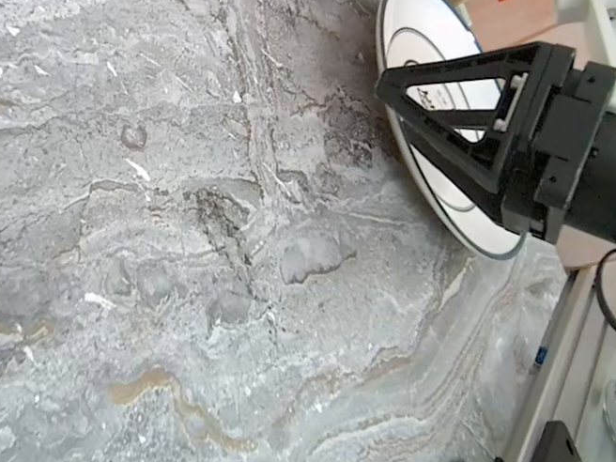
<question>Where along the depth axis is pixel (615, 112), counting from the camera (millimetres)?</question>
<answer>It's roughly 324 millimetres from the lens.</answer>
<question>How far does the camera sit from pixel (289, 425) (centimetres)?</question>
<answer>Estimated at 29.1 centimetres.</answer>
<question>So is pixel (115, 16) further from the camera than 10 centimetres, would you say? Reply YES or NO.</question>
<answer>YES</answer>
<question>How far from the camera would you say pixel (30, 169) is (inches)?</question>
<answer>The depth is 8.4 inches.</answer>
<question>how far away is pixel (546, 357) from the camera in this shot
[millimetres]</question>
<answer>Its depth is about 556 millimetres.</answer>
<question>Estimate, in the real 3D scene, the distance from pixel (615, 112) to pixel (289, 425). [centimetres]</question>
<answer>About 20.5 centimetres apart.</answer>
